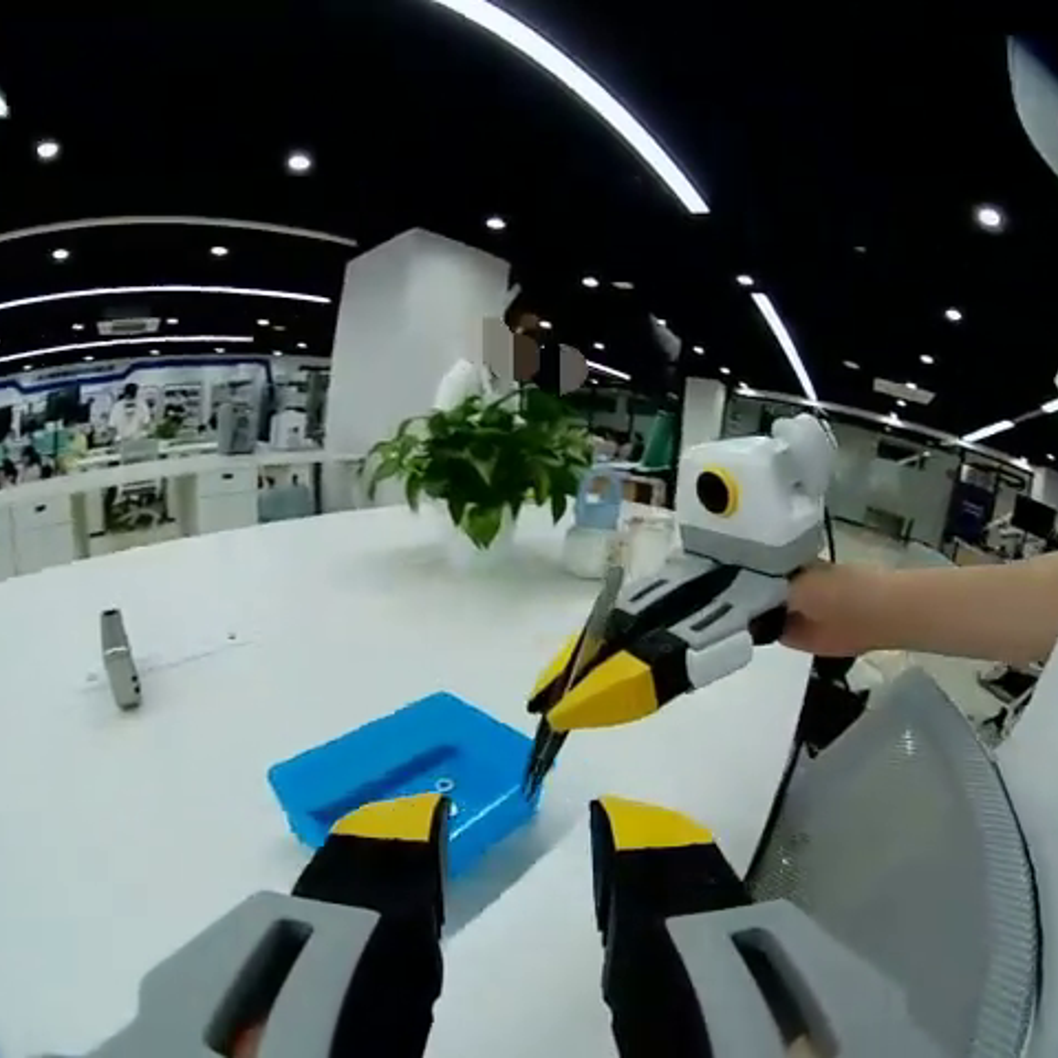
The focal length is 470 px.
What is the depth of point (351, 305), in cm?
288.8
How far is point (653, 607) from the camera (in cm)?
22.8
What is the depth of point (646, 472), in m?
2.010
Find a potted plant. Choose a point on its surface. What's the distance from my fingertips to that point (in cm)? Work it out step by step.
Where the fingertips would meet: pixel (540, 788), depth ≈ 11.6 cm
Potted plant: pixel (488, 457), depth ≈ 68.3 cm
Ahead = object depth - fingertip depth = 68.3 - 11.6 = 56.7 cm
Right of the fingertips ≈ -6.3 cm
Down from the fingertips ≈ -23.0 cm
Total distance = sqrt(ahead^2 + right^2 + down^2) = sqrt(56.7^2 + (-6.3)^2 + (-23.0)^2) = 61.5 cm
